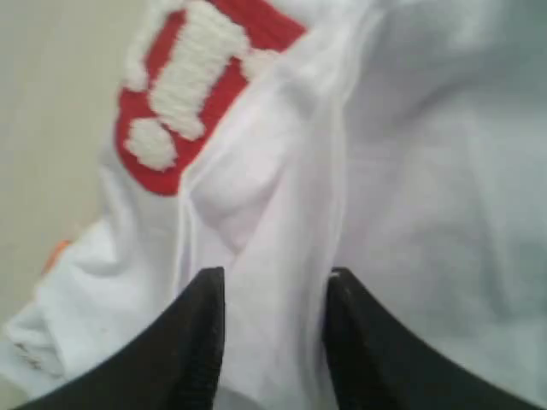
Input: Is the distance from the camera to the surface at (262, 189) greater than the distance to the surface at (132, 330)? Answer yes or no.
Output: no
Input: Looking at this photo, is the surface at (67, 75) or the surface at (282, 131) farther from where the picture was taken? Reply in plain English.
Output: That's the surface at (67, 75).
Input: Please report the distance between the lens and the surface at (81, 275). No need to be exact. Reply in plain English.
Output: Estimated at 20 cm.
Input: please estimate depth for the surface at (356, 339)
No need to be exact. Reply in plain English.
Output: 9 cm.
